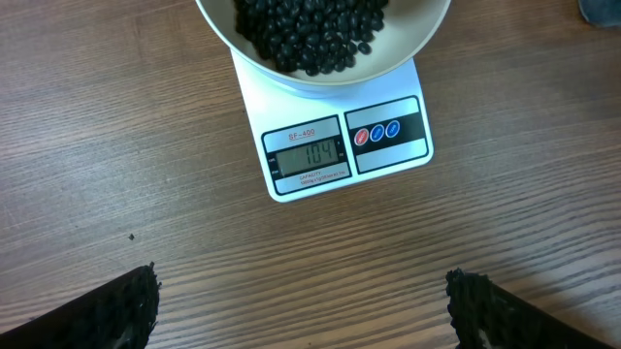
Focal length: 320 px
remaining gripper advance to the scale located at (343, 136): 18.9 cm
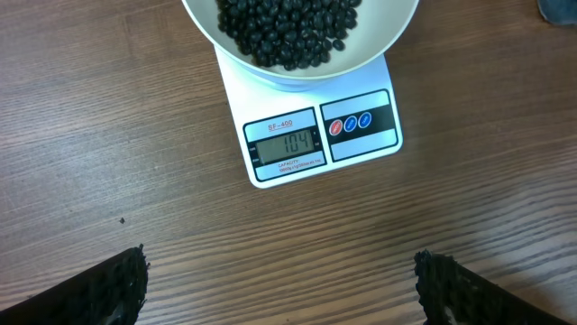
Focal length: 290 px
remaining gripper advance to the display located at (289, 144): 18.0 cm
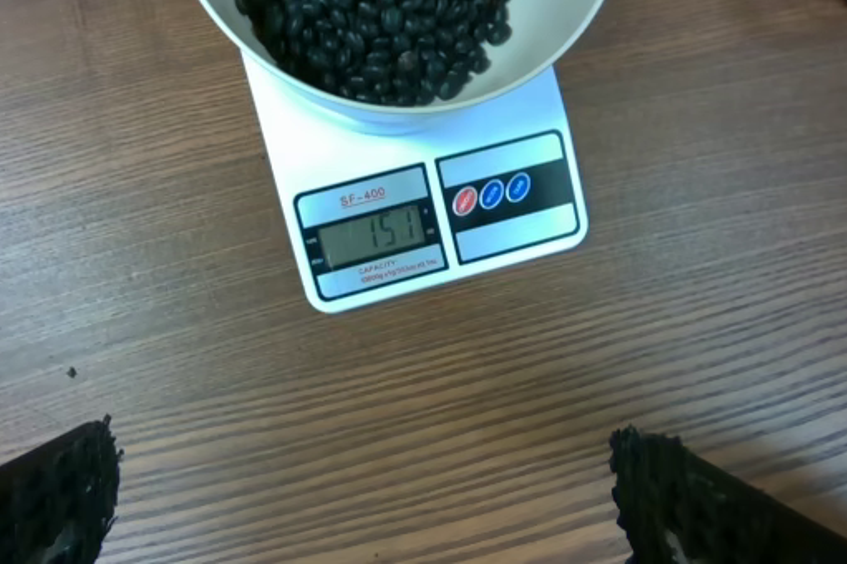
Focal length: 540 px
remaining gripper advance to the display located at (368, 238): 17.9 cm
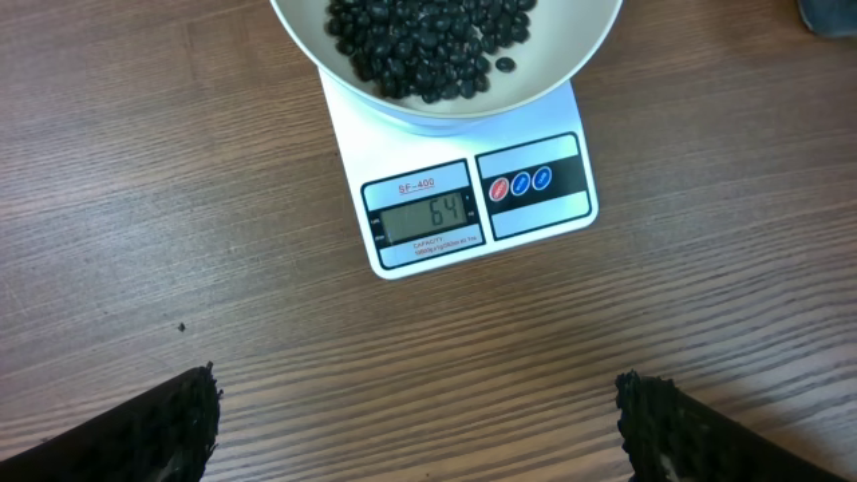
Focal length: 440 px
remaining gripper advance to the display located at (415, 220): 17.8 cm
